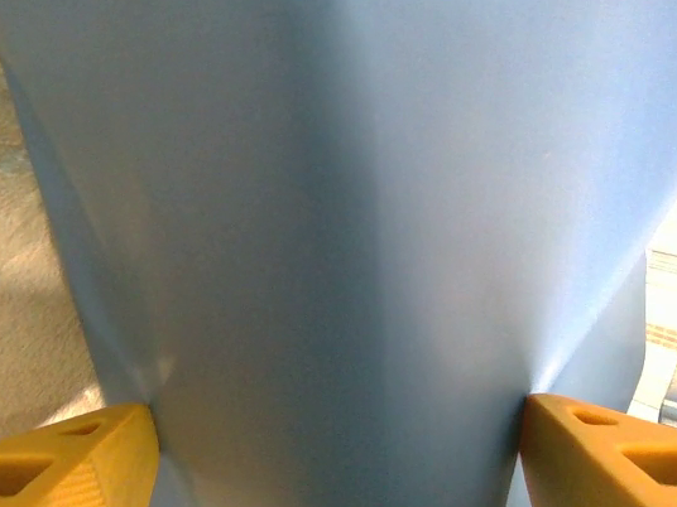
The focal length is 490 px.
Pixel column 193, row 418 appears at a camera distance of 93 millimeters.
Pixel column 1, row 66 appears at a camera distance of 74 millimeters.
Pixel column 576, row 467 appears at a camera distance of 74 millimeters.
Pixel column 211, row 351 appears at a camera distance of 86 millimeters.
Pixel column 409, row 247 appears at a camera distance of 81 millimeters.
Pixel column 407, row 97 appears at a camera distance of 77 millimeters.
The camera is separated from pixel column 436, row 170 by 80 millimeters.
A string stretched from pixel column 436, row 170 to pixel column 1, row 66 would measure 71 millimeters.
